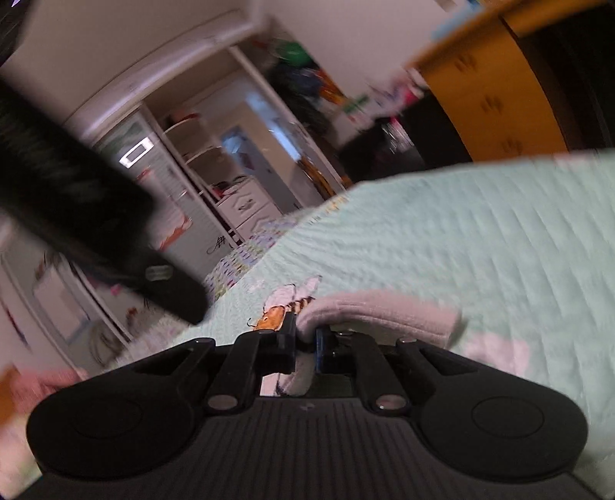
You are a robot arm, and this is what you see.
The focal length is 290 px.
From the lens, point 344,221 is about 43 cm away.
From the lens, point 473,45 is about 56 cm away.
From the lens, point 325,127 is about 240 cm away.
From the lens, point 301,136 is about 222 cm away.
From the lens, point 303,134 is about 218 cm away.
